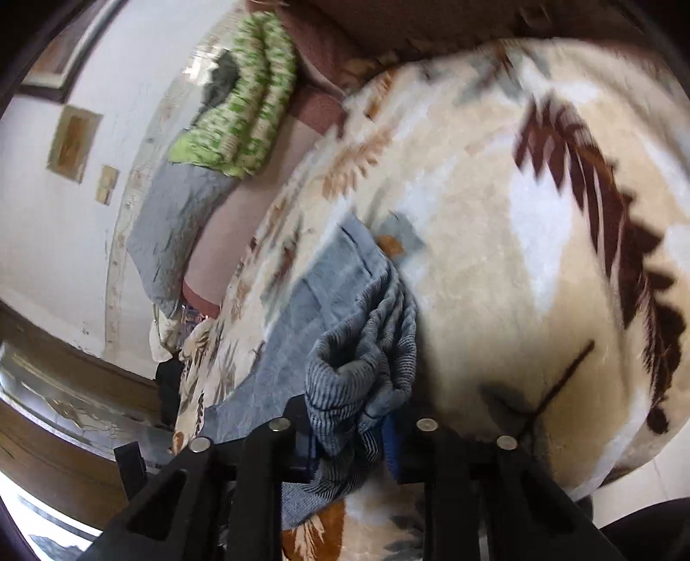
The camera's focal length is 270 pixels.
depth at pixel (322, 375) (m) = 0.082
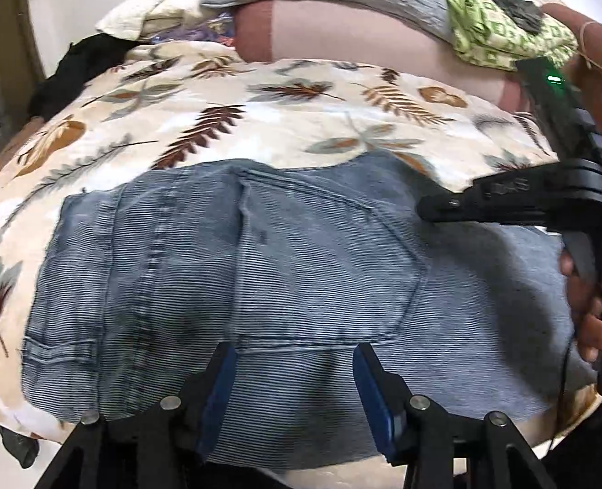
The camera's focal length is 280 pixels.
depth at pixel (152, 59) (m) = 0.490
